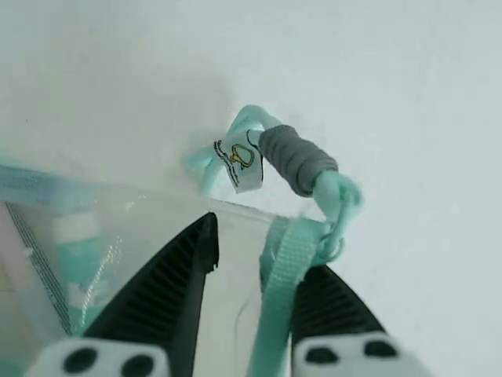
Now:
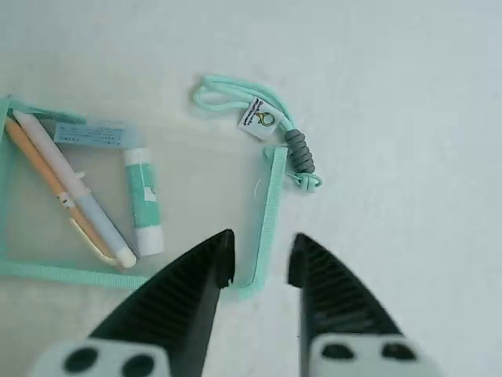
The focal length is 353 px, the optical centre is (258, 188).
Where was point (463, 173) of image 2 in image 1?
out of view
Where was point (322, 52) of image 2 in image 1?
[404, 44]
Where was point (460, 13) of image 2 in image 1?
out of view
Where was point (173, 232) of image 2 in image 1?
hidden
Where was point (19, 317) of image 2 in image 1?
out of view
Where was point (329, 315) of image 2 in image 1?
on the gripper
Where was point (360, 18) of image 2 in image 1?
out of view
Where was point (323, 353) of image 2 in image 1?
on the gripper
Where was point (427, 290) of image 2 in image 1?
out of view
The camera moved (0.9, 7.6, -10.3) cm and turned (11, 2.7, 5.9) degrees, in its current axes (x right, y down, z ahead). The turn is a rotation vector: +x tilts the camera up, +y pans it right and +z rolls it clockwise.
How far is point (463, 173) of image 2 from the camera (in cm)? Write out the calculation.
In image 1: out of view, so can't triangulate
Depth: about 35.3 cm
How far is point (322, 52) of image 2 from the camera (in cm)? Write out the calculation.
In image 1: (404, 44)
Lens distortion: small
With the camera's turn undone = (404, 44) rotated by (-11, -2.7, -5.9) degrees = (366, 108)
Shift in y = 108 - 52 = 56 px
Pixels from centre = 108 - 188 = -80 px
Depth = (focal length * move down - pixels from centre * move ahead) / shift = (353 * 7.6 - (-80) * (-10.3)) / 56 = (2682.8 - 824) / 56 = 1858.8 / 56 = 33.2 cm
